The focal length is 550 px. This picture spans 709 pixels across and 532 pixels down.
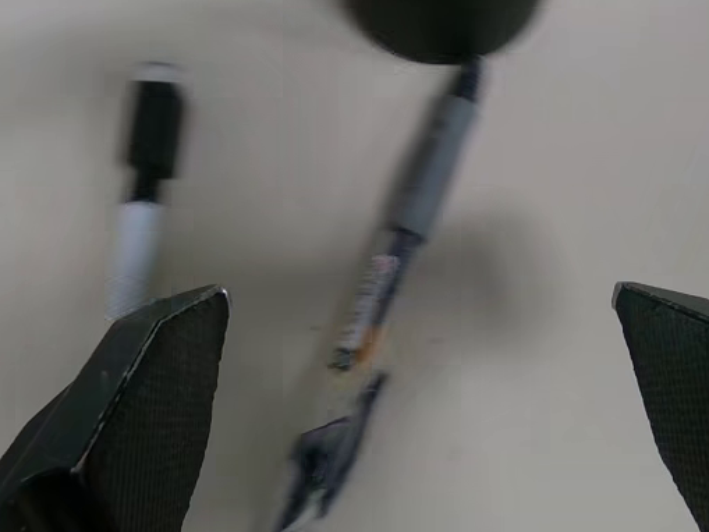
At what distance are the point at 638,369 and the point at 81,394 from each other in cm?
8.5

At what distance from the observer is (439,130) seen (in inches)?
5.83

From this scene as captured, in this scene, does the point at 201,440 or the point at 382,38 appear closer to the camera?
the point at 201,440

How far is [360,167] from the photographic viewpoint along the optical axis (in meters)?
0.15

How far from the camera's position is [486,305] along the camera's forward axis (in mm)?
136

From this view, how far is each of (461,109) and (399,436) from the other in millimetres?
87

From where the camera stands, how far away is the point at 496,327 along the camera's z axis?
0.13 m

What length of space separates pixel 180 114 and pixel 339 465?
102mm

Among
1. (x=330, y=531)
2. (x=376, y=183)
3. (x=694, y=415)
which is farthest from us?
(x=376, y=183)

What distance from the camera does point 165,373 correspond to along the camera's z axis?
0.07 metres

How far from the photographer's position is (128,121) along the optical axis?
0.15 metres

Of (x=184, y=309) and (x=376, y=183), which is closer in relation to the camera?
(x=184, y=309)

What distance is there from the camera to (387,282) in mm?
139

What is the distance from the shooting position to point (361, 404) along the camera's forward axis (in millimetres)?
132

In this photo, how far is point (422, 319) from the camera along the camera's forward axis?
0.14 metres

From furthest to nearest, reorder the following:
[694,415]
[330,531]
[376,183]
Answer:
[376,183], [330,531], [694,415]

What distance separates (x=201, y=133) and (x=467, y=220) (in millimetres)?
77

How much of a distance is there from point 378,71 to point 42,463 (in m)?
0.13

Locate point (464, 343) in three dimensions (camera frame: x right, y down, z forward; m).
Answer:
(0.027, 0.019, 0.134)

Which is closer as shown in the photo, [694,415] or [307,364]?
[694,415]

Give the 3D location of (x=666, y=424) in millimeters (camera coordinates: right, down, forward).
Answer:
(48, 25, 84)

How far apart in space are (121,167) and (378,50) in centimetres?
7.9

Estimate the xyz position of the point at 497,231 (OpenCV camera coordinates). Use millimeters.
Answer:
(37, -9, 141)
